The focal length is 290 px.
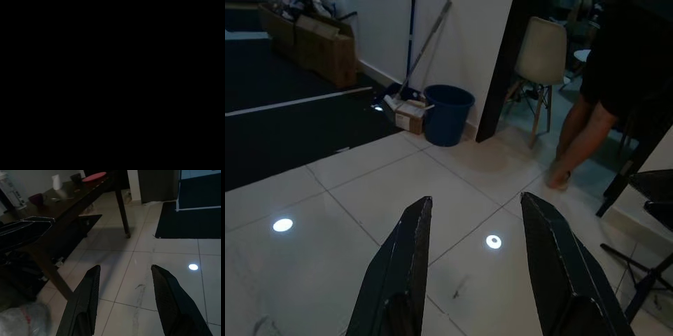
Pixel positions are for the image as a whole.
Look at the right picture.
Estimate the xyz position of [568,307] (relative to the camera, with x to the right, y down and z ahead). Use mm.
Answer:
(29, 34, 69)

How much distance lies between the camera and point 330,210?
3.524 feet

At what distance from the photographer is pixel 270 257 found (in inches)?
35.47

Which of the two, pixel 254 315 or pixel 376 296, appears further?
pixel 254 315

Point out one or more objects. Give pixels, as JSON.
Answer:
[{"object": "person", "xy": [606, 83]}, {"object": "light chair", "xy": [543, 55]}]

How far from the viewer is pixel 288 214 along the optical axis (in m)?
1.032

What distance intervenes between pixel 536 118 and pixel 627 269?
92.8 cm

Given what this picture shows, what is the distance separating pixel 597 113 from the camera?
1269 mm

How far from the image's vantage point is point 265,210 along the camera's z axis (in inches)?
40.41

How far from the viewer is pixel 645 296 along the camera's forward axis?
989 millimetres

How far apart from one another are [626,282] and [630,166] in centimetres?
50.3

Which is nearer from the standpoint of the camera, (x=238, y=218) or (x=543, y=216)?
(x=543, y=216)

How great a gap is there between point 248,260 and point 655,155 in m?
1.527

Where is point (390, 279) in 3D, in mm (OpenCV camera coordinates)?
(-15, 27, 70)

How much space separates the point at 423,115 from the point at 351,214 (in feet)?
2.256

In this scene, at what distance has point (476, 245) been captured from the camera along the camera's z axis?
1070mm

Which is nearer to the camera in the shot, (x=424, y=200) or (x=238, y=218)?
(x=424, y=200)

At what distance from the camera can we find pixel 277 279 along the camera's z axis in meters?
0.855
